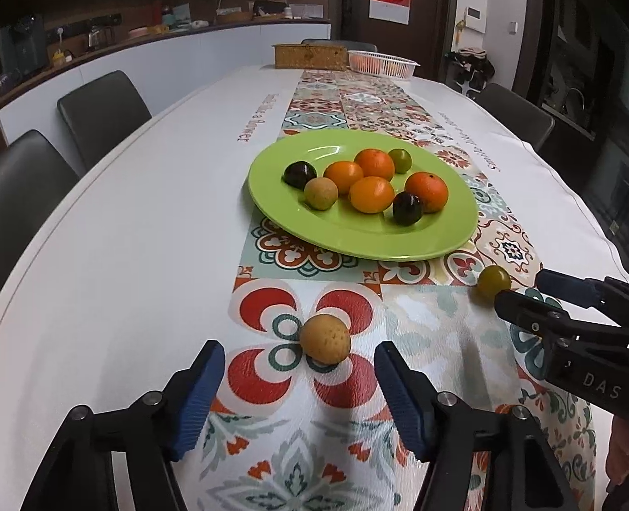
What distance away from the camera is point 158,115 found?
46.4cm

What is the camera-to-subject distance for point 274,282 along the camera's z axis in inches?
7.10

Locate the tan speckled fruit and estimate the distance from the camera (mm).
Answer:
(326,338), 132 mm

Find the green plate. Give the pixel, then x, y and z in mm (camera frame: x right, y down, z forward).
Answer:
[449,244], at (101, -10, 186)

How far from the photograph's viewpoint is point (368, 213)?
226 mm

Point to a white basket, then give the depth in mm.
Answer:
[385,64], 756 mm

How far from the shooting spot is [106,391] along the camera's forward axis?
0.382ft

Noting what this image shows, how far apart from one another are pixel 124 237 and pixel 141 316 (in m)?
0.10

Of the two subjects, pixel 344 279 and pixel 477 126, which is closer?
pixel 344 279

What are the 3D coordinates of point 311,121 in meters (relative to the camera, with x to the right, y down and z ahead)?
(-0.002, -0.209, 0.392)

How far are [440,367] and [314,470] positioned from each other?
0.09 metres

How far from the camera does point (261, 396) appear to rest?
5.07 inches

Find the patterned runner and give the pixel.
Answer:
(302, 484)

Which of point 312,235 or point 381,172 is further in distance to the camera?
point 381,172

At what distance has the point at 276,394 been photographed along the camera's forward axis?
5.13 inches

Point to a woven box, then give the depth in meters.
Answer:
[310, 57], 0.776 meters

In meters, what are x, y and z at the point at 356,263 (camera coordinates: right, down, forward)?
(0.030, 0.006, 0.195)

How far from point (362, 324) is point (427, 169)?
20.3 centimetres

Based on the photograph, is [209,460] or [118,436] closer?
[118,436]

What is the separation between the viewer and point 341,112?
0.43 meters

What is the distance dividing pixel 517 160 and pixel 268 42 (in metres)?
1.74

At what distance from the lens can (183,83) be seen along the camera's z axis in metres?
1.25
